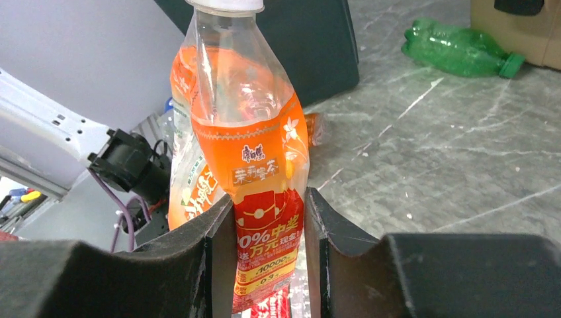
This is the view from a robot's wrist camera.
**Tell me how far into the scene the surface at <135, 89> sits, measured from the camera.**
714 millimeters

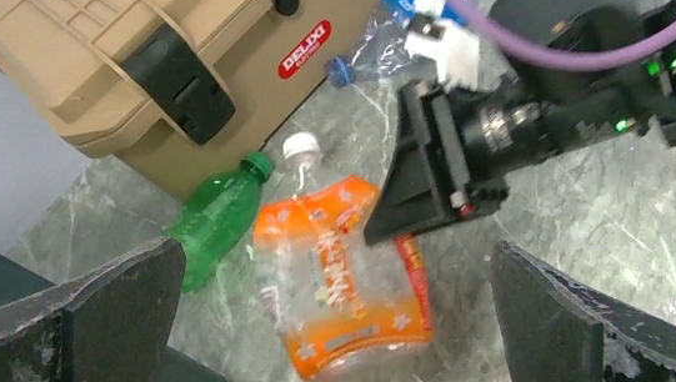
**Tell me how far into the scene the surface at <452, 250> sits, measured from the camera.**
473 millimeters

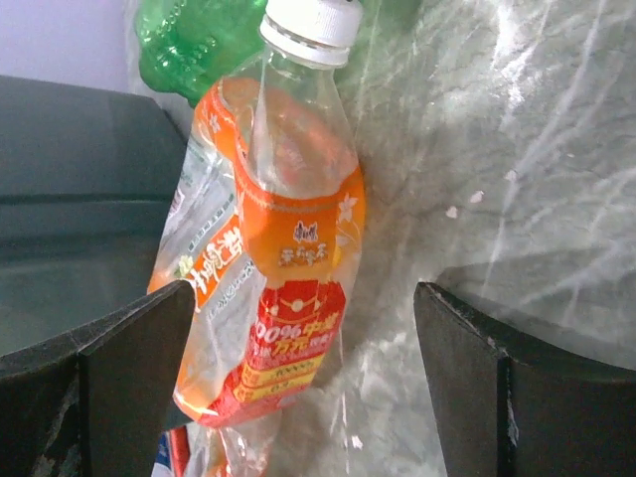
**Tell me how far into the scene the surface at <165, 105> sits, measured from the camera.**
429 millimeters

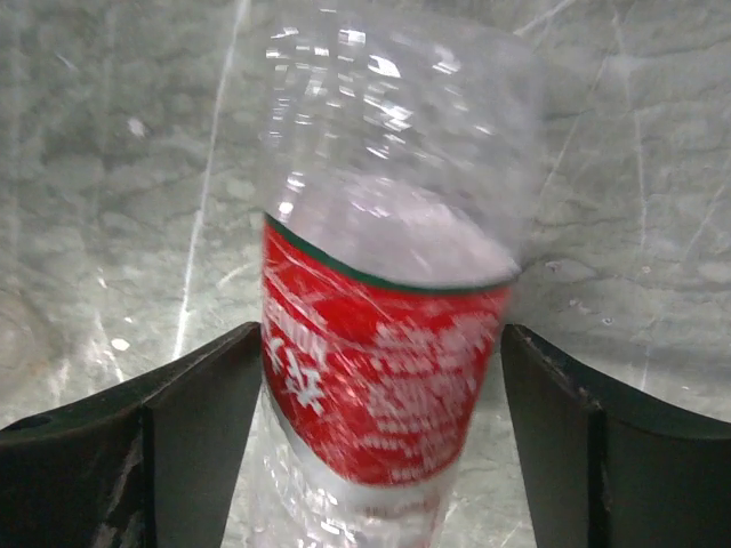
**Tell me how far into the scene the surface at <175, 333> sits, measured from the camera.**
201 millimeters

